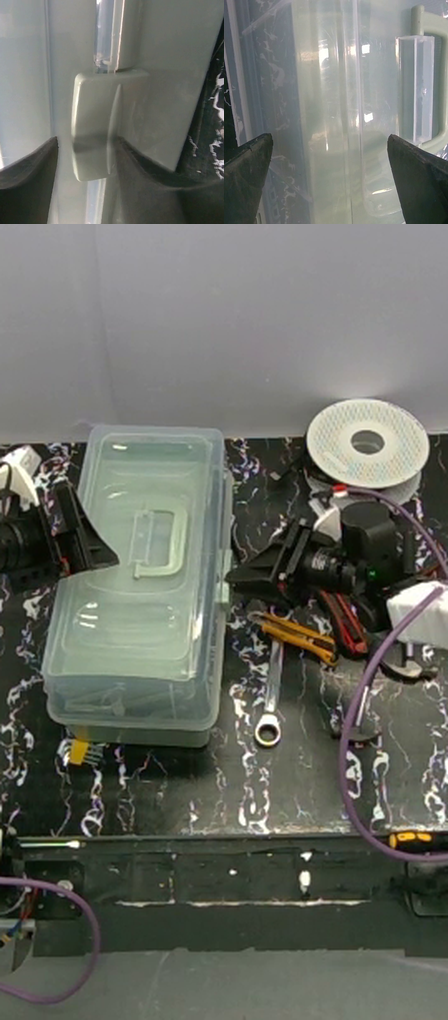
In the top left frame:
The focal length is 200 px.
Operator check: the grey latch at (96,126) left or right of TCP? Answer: right
